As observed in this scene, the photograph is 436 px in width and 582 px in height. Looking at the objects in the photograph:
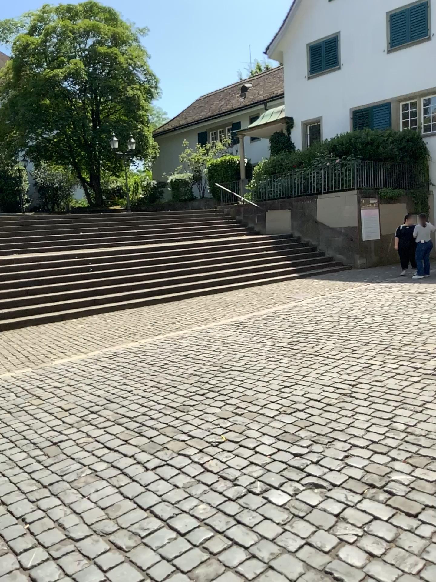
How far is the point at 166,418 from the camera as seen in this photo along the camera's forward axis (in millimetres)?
4066

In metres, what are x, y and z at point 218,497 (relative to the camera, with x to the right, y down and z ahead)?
(-0.01, 1.18, 2.73)

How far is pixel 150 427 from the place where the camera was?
12.8 feet

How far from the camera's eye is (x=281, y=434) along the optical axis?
3.55m

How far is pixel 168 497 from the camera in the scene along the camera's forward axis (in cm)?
278

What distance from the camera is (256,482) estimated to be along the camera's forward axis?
2.87 m

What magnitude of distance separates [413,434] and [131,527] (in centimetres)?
200

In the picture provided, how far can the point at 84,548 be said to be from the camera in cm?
239

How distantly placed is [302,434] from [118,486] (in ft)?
4.48

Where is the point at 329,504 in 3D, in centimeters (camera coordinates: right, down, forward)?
(59, 115, 258)

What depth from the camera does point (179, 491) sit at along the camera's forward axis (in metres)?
2.84

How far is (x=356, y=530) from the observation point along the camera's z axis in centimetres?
235

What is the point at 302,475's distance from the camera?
9.57 ft

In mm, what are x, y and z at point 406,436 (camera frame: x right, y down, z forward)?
(1293, 1014, 3318)
